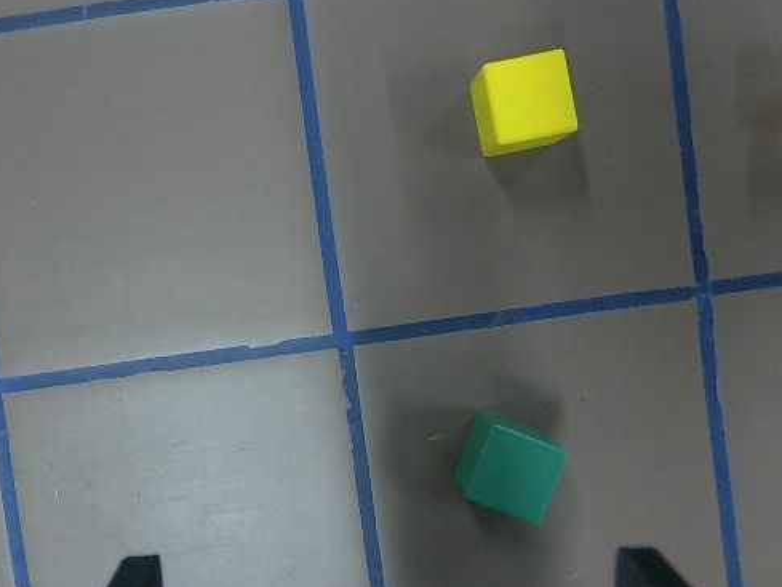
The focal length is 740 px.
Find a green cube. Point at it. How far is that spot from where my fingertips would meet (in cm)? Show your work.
Where the fingertips would meet: at (383, 568), depth ≈ 16.0 cm
Green cube: at (510, 466), depth ≈ 44.5 cm
Ahead = object depth − fingertip depth = 44.5 − 16.0 = 28.5 cm
Right of the fingertips ≈ 9.9 cm
Down from the fingertips ≈ 4.1 cm
Straight-line distance = √(ahead² + right² + down²) = √(28.5² + 9.9² + 4.1²) = 30.4 cm
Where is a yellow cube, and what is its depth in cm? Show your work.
Location: (522, 95)
Edge pixels: (475, 112), (571, 93)
Size in the image = √((571 − 475)² + (112 − 93)²) = 98 px
Real size ≈ 5.7 cm
Distance from the camera = focal length × real size ÷ size in the image = 740 × 5.7 ÷ 98 = 43.0 cm
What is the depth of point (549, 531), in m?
0.498
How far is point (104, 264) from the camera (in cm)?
49.5
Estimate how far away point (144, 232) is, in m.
0.494
